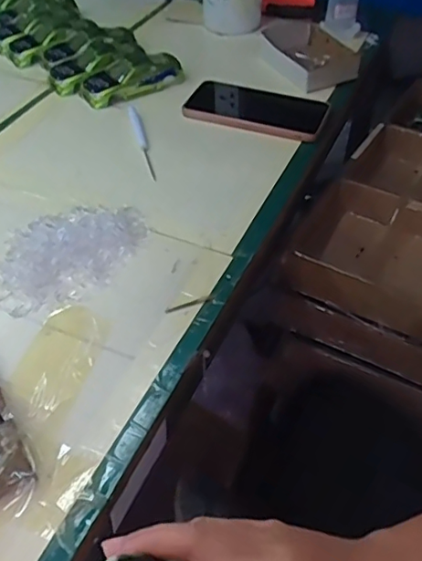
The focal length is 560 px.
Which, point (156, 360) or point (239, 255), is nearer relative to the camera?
point (156, 360)

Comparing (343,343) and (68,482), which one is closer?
(68,482)

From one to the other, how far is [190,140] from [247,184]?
9.6 cm

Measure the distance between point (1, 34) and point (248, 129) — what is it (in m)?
0.384

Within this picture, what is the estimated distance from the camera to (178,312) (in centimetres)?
44.8

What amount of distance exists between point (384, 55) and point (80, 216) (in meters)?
0.949

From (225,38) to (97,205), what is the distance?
36.9cm

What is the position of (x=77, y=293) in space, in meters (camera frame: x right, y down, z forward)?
(-0.110, 0.011, 0.460)

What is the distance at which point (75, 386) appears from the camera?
0.401 meters

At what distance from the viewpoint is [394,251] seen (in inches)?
25.04

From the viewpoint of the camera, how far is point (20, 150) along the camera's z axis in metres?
0.612

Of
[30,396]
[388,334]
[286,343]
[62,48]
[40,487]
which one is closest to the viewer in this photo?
[40,487]

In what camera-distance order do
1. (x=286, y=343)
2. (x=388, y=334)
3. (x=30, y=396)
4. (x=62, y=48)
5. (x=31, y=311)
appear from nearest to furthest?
1. (x=30, y=396)
2. (x=31, y=311)
3. (x=388, y=334)
4. (x=286, y=343)
5. (x=62, y=48)

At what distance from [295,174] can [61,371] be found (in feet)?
1.032

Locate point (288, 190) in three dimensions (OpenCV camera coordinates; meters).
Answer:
(0.077, -0.090, 0.564)

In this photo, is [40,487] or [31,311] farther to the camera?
[31,311]

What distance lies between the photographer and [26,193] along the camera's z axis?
0.561m

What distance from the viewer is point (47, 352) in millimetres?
421

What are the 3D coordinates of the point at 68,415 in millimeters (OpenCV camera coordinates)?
(-98, 93, 383)

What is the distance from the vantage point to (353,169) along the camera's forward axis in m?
0.797

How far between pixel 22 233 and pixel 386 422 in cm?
41.5

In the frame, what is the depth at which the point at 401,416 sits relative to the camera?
1.916ft

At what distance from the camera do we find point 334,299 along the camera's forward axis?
1.855ft
